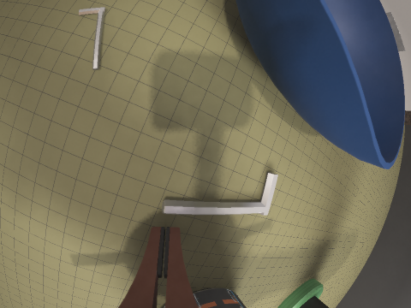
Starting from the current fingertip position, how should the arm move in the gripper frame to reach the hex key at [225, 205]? Roughly 33mm right, 8mm up and 10mm forward.
